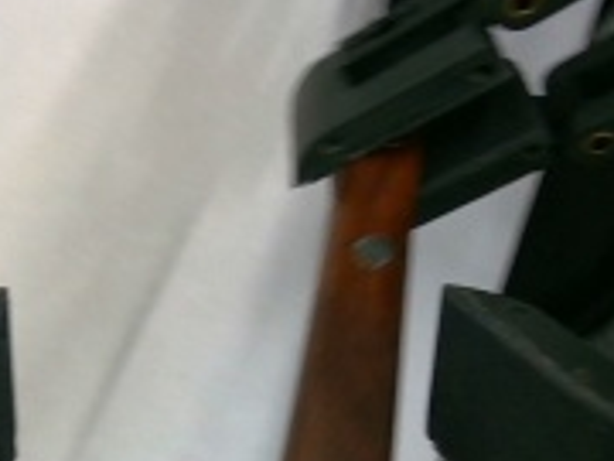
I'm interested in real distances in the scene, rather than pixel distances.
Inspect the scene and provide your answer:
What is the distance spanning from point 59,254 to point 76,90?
4.3cm

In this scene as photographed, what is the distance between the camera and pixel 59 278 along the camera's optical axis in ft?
0.556

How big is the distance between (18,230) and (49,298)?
1.8cm

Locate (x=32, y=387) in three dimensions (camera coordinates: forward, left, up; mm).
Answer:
(161, 63, -36)

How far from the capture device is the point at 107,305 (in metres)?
0.172

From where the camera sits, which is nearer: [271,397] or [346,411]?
[346,411]

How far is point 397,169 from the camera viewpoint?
5.59 inches

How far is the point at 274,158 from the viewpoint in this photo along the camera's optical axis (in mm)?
197

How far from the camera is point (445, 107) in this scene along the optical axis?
134mm

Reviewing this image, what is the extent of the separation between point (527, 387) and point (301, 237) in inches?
4.44

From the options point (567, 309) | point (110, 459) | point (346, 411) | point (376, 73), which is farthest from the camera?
point (567, 309)

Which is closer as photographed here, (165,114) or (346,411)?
(346,411)

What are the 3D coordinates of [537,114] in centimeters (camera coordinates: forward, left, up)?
(14.3, -4.0, 2.0)

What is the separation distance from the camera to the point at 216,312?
0.181 m

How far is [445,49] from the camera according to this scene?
0.134 m

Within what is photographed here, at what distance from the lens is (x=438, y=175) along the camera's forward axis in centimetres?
14.4

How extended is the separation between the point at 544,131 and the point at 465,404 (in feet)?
0.199

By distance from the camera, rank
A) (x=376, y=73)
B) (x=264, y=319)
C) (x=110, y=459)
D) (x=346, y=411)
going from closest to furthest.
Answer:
(x=346, y=411) < (x=376, y=73) < (x=110, y=459) < (x=264, y=319)

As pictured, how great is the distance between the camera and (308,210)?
0.645 ft

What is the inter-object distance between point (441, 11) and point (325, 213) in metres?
0.072

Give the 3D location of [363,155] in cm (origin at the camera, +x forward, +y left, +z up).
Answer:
(14.2, -1.0, 1.4)

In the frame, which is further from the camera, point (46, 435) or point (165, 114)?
point (165, 114)

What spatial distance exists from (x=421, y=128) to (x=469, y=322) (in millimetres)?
60
